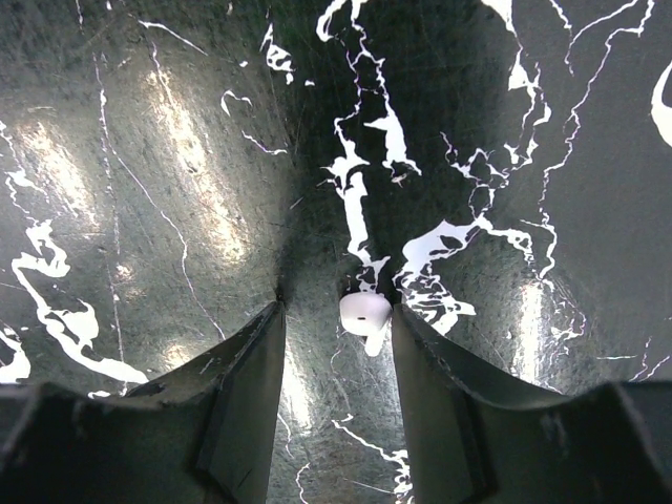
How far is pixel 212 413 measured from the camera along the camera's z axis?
0.222 ft

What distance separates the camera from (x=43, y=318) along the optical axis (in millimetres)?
157

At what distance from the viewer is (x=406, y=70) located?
108 millimetres

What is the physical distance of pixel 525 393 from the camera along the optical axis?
6.8cm

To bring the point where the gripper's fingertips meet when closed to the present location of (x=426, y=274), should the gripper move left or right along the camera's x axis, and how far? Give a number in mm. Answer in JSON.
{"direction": "right", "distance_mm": 32}

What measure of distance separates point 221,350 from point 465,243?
8.5cm

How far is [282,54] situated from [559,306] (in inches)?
5.07

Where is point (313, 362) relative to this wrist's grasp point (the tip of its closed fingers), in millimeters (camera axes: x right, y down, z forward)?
(-9, 24, 20)

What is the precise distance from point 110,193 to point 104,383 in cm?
9.5

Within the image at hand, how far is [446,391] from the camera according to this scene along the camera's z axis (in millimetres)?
72

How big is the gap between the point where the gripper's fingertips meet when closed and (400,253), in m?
0.032

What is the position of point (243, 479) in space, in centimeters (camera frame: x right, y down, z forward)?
(-2.1, 4.8, 8.7)

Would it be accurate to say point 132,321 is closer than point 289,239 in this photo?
No

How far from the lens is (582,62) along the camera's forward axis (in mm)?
107

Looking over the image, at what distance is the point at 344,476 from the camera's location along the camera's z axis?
21.9 centimetres

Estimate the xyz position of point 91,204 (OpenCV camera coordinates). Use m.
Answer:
(-0.079, -0.017, 0.130)

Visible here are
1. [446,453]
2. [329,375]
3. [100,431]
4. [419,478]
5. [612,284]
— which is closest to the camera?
[100,431]

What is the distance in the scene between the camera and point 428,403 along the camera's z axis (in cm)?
8.5

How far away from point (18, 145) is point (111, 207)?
3.0 cm

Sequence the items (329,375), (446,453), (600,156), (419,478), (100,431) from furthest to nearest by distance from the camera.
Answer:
(329,375)
(600,156)
(419,478)
(446,453)
(100,431)

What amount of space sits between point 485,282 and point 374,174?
5.8 centimetres

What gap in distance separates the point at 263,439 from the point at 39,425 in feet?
0.263

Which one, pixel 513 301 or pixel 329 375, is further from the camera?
pixel 329 375

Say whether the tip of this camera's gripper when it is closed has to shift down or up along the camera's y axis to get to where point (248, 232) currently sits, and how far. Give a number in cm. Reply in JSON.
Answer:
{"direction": "up", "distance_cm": 2.7}

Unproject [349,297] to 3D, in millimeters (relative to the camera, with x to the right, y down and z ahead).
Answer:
(3, 14, 145)

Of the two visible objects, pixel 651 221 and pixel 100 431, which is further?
pixel 651 221

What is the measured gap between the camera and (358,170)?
0.124 m
